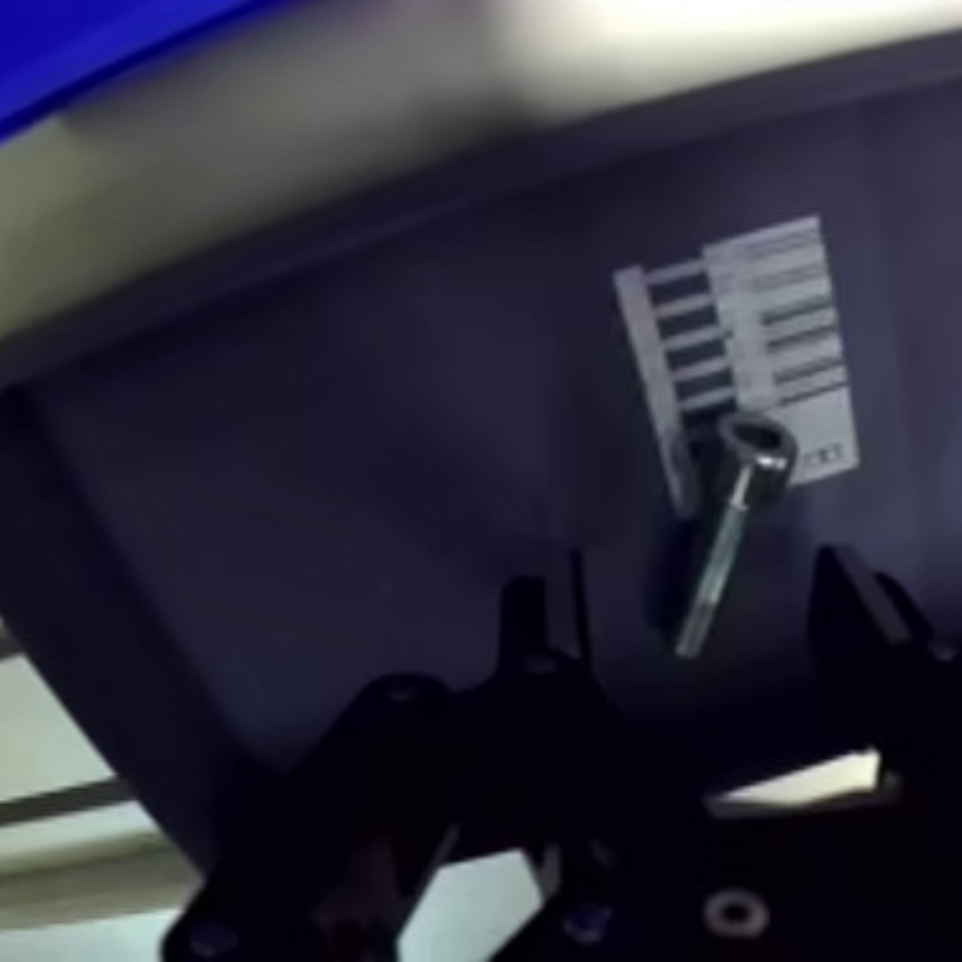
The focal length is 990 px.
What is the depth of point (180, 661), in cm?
18.9
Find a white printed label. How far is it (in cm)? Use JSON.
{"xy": [730, 313], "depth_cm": 16.1}
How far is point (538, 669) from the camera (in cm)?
13.3
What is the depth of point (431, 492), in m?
0.175
